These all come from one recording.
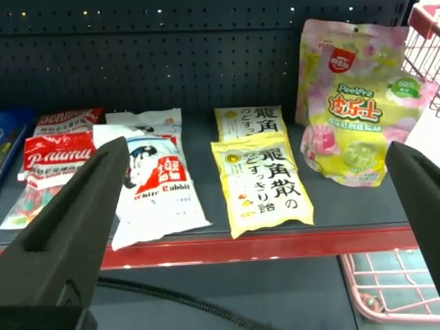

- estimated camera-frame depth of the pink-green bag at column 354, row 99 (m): 0.454
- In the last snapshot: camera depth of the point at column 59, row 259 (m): 0.078
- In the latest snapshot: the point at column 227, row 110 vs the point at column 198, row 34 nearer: point at column 198, row 34
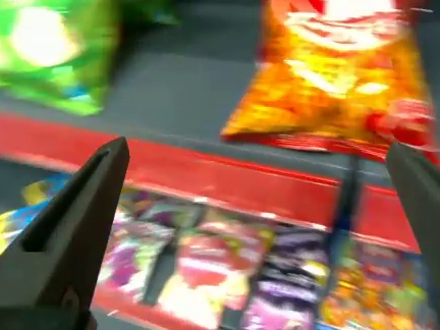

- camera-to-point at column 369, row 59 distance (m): 0.202
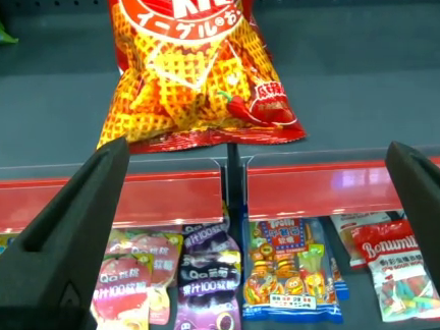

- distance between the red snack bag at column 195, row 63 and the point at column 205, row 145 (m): 0.057
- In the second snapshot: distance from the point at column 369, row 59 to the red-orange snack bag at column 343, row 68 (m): 0.017
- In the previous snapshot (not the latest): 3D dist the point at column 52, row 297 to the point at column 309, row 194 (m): 0.187
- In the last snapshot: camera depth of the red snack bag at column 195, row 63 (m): 0.212
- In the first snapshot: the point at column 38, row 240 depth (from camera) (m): 0.084
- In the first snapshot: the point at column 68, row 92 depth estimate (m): 0.620
